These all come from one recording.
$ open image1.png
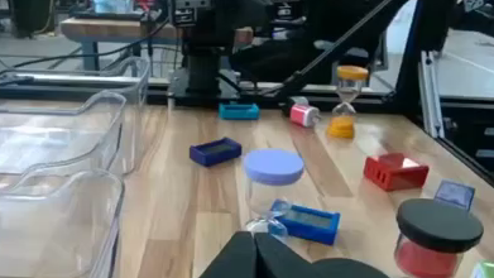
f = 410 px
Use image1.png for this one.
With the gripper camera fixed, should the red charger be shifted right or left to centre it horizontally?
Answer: Left
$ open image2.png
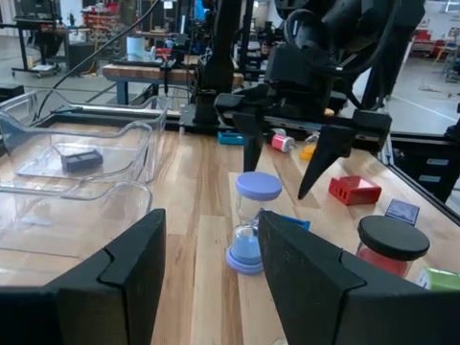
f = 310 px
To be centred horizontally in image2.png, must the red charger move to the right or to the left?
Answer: Left
